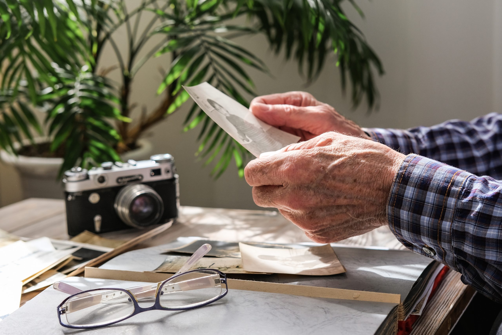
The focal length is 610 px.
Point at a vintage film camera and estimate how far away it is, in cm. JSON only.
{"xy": [121, 195], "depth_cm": 66.4}
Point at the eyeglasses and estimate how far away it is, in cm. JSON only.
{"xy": [142, 296], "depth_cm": 44.6}
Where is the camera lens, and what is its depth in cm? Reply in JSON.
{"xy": [139, 205], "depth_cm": 65.7}
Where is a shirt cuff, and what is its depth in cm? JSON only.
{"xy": [426, 207], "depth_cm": 46.6}
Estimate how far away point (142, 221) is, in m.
0.66
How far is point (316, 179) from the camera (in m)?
0.49
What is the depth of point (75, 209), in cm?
64.8
